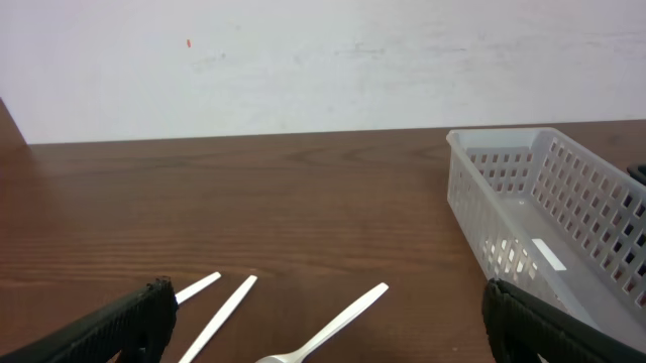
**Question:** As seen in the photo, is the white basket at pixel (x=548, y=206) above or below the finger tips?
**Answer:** above

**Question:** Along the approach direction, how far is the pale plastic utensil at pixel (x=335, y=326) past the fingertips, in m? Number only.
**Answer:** 0.120

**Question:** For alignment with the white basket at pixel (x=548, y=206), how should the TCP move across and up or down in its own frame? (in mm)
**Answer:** 255 to the right, 116 down

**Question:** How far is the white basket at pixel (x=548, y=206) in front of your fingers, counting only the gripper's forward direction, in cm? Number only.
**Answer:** 25.2

